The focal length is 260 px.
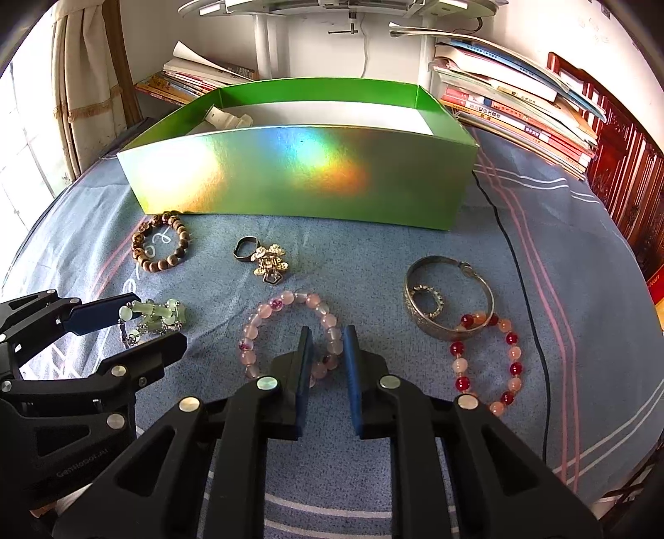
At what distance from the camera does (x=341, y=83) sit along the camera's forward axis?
25.5 centimetres

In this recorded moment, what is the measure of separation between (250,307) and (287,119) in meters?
0.272

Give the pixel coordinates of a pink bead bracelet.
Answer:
(286,332)

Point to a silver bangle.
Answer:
(451, 299)

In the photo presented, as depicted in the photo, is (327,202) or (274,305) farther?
(327,202)

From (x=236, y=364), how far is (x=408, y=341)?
3.59 inches

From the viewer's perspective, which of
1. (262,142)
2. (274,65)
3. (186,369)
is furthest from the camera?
(274,65)

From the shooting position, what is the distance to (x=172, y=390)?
0.356 feet

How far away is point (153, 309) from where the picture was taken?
12.2 centimetres

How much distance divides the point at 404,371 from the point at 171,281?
0.157 metres

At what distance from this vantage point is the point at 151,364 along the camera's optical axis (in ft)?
0.299

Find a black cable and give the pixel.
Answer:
(532, 323)

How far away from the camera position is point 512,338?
119 mm

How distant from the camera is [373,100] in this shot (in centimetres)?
26.9

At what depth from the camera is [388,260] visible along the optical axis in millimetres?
162

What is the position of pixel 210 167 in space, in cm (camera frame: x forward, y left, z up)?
(15.5, 8.2, 7.1)

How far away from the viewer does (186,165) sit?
15.3 cm

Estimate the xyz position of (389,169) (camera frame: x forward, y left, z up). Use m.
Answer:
(0.145, -0.037, 0.061)

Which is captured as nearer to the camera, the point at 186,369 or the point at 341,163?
the point at 186,369

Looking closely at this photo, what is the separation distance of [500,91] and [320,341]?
1.311 feet
